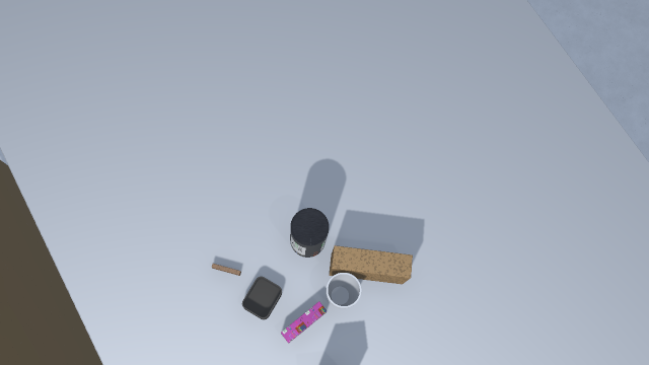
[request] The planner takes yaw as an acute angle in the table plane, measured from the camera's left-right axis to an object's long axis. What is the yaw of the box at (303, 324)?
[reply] Around 39°
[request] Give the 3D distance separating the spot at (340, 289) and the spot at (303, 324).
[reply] Around 10.1 centimeters
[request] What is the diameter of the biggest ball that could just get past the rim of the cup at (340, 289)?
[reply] Around 5.5 centimeters
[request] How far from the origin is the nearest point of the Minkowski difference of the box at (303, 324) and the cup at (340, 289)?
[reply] Around 1.3 centimeters
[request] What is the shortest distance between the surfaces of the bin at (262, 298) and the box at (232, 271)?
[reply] Around 3.1 centimeters
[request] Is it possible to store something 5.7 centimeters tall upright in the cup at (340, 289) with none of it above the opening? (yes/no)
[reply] Yes
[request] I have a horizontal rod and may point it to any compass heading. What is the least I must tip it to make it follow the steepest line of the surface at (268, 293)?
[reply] Around 0°
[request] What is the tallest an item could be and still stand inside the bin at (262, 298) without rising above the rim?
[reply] Around 2.5 centimeters
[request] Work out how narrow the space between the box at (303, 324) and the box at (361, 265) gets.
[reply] Around 5.4 centimeters
